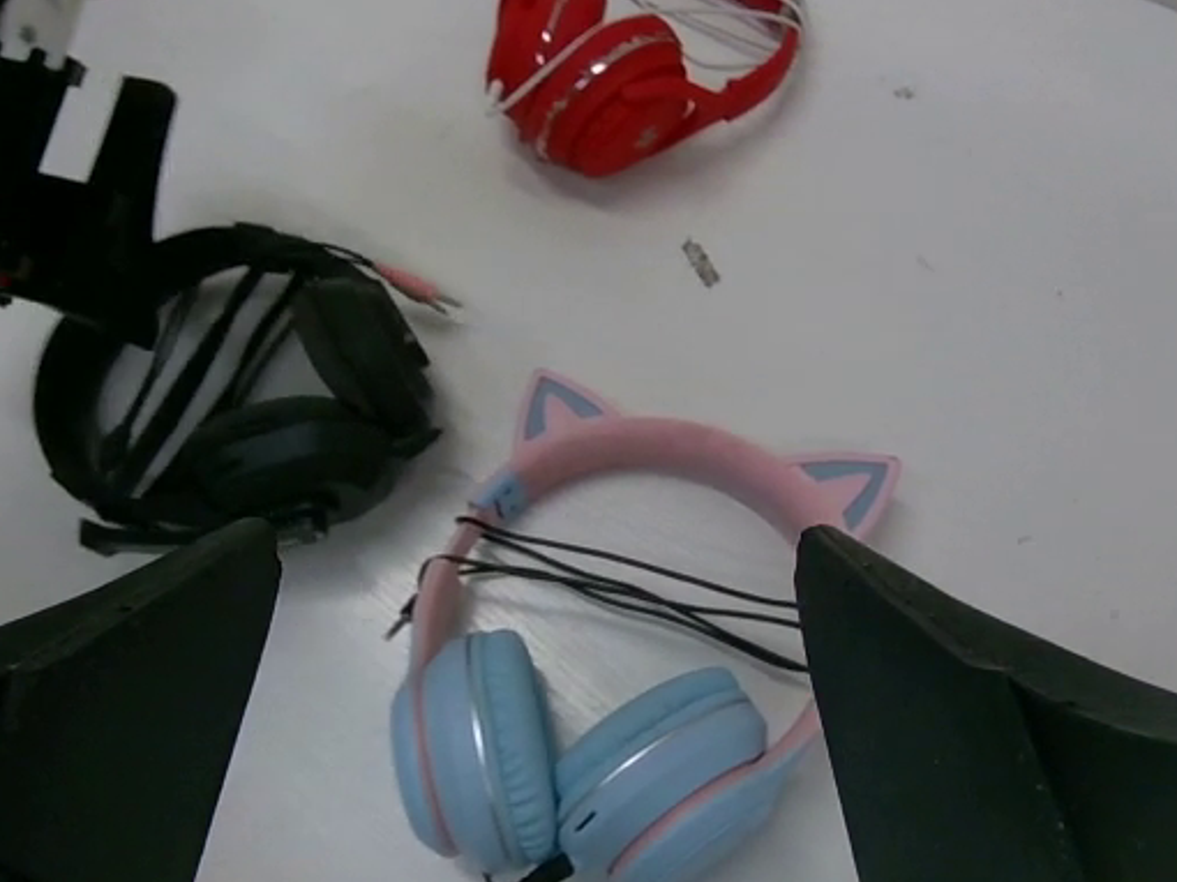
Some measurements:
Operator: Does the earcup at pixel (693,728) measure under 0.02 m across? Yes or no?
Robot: no
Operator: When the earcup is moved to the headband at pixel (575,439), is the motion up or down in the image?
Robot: up
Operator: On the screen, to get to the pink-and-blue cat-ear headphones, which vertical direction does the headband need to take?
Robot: down
